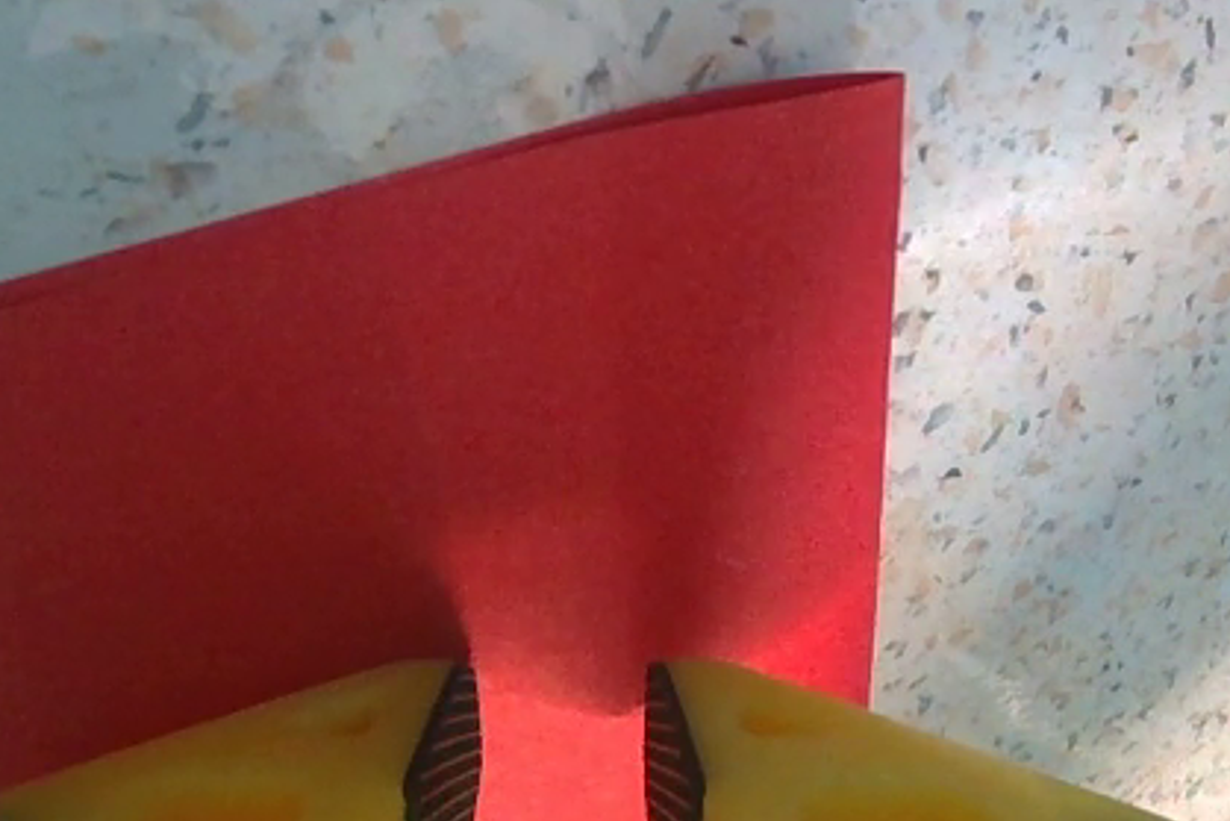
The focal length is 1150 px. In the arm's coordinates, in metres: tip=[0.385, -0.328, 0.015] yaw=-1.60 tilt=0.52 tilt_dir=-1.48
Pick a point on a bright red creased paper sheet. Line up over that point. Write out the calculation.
Bright red creased paper sheet: pixel (528, 407)
Going straight down, the gripper lands at: (546, 700)
Offset right in the image ≈ -0.002 m
Offset up in the image ≈ 0.028 m
Image right, in the arm's axes = (cos(yaw), sin(yaw)) = (cos(-1.60), sin(-1.60)) = (-0.029, -1.000)
Image up, in the arm's axes = (-sin(yaw), cos(yaw)) = (1.000, -0.029)
Move = offset right × image right + offset up × image up = -0.002 × (-0.029, -1.000) + 0.028 × (1.000, -0.029) = (0.028, 0.001) m
New position = tip + move = (0.385, -0.328) + (0.028, 0.001) = (0.413, -0.327) m
Length of the move = √(0.028² + 0.001²) = 0.028 m
Lined up before moving (within 0.02 m)? 0.028 ≥ 0.02, so no
